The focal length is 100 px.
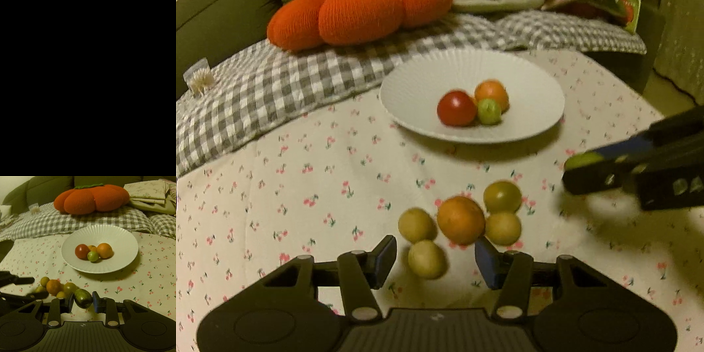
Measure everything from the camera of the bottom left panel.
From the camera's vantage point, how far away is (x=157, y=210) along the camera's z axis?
0.363m

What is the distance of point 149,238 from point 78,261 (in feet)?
0.843

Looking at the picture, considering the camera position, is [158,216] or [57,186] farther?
[57,186]

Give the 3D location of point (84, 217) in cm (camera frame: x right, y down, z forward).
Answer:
(-1.2, -19.6, 39.0)

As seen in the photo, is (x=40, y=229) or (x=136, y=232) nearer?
(x=136, y=232)

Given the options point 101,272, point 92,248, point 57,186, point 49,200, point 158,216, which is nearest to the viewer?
point 101,272

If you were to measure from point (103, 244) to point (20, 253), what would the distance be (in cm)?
37.2

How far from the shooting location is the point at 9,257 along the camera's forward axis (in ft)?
1.274

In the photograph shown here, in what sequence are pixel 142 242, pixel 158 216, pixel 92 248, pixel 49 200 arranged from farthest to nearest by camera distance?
pixel 49 200, pixel 158 216, pixel 142 242, pixel 92 248

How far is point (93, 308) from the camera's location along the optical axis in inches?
7.54

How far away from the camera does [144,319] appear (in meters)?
0.054

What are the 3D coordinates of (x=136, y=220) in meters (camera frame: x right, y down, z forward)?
(0.191, -0.173, 0.340)

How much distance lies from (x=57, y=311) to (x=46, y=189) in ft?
3.559

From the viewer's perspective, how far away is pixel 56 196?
754 millimetres

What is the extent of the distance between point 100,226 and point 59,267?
196 mm

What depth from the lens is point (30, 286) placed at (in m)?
0.255

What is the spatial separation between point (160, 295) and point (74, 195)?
1.427 ft

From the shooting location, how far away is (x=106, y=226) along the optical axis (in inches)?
13.03

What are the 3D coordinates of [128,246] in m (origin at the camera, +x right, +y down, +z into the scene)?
(0.112, -0.048, 0.262)

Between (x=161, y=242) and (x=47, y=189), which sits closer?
(x=161, y=242)

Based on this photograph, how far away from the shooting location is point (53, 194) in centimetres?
74.9

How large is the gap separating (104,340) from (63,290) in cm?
20.4

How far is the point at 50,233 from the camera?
1.354 feet
